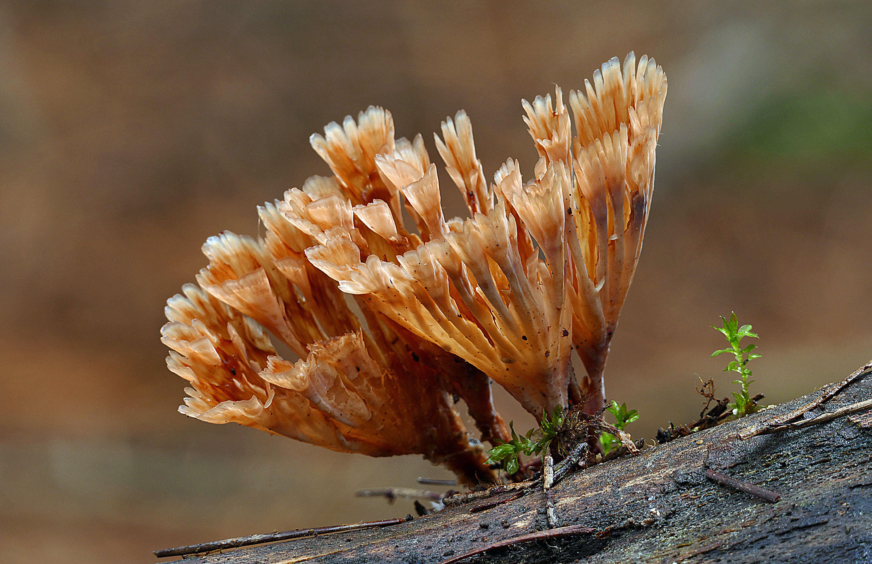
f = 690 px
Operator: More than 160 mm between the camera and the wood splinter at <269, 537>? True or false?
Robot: False
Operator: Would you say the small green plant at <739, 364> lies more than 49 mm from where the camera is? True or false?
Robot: True
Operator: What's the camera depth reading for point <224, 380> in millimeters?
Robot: 75
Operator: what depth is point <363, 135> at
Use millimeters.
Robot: 81
